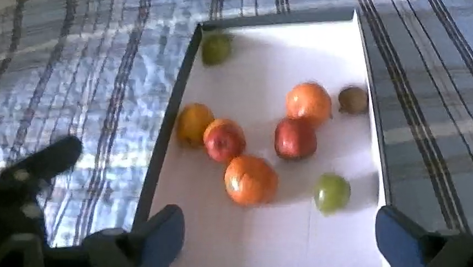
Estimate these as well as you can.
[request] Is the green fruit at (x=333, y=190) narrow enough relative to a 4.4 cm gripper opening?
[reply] yes
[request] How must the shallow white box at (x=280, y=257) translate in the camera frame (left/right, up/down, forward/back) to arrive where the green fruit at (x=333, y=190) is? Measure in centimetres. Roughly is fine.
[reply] right: 4 cm; up: 5 cm; forward: 1 cm
